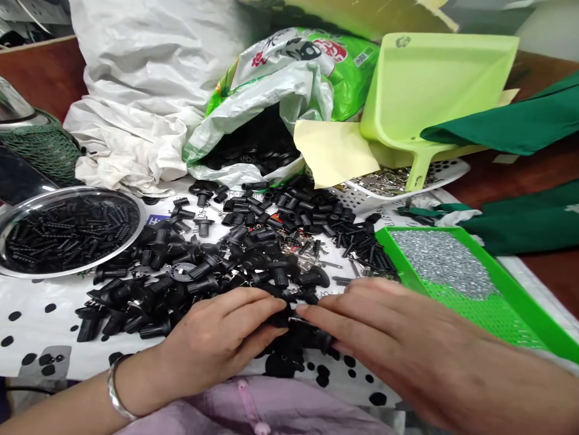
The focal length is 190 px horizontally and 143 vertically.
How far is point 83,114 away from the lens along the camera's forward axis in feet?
0.920

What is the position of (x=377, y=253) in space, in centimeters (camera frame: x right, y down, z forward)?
(13.7, 8.1, 37.6)

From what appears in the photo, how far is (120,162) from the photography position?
265mm

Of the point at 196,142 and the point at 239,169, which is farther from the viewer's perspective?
the point at 239,169

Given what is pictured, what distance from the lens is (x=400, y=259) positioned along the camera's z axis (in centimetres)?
36.8

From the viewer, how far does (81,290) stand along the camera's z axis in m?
0.192

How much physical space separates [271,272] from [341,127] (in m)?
0.376

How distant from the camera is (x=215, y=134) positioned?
0.302 m

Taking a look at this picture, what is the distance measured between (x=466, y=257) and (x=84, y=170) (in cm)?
66.8

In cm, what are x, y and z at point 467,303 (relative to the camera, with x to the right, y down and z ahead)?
(24.8, 16.9, 37.2)

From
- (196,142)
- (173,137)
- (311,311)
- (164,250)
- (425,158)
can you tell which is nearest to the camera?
(311,311)

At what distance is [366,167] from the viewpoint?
44.2 centimetres

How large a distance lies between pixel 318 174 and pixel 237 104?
0.184 metres

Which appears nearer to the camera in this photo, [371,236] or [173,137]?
[173,137]

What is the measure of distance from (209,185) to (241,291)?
0.307 meters

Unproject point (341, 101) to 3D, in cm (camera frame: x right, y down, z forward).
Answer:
(8.3, -27.2, 37.1)

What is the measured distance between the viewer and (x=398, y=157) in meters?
0.535

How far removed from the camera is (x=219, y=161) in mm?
379

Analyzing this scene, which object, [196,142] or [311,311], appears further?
[196,142]

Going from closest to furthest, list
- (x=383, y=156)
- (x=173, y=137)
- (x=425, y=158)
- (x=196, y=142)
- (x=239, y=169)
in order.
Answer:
1. (x=173, y=137)
2. (x=196, y=142)
3. (x=239, y=169)
4. (x=425, y=158)
5. (x=383, y=156)

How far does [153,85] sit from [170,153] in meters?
0.219

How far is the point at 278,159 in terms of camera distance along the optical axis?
15.58 inches

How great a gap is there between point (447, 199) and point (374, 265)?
29.2cm
